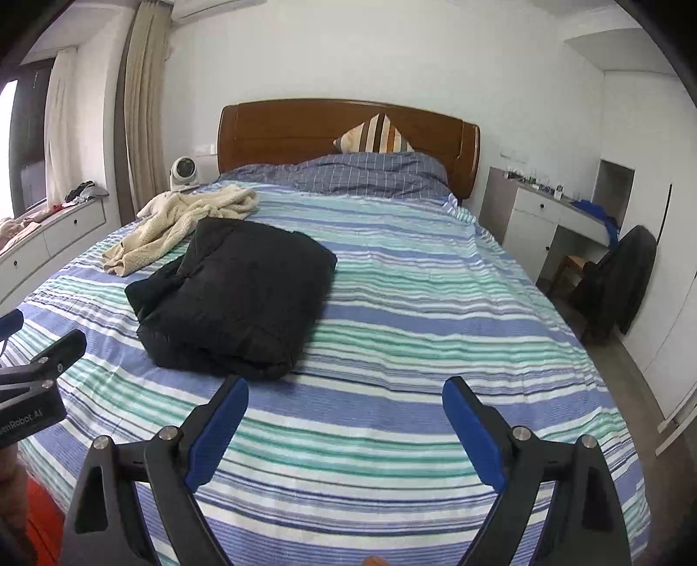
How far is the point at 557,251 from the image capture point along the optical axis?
1491 millimetres

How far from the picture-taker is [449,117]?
1.37 metres

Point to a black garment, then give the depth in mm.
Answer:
(239,296), 318 mm

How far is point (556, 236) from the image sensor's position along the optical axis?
1405 mm

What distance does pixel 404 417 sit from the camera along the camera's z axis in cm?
30.8

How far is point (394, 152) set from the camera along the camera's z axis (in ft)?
4.69

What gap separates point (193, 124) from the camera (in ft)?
5.01

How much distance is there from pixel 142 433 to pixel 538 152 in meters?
2.45

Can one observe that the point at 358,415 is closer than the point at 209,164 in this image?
Yes

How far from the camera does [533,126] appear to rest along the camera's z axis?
1317 mm

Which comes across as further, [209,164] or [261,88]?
[209,164]

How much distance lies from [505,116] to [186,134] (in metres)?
2.42

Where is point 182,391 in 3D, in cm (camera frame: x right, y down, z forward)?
(-21.6, 12.1, 29.5)

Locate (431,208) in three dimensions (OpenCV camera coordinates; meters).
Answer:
(0.411, -0.440, 1.204)

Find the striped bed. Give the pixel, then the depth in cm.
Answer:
[414, 348], 42.5 cm

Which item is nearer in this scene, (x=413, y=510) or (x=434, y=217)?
(x=413, y=510)

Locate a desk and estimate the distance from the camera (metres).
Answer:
(562,213), 1.271 metres

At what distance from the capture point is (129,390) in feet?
0.90

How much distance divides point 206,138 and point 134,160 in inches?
24.06

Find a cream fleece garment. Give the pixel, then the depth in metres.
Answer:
(182, 222), 0.706 metres

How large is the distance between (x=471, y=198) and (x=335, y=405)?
1.92m
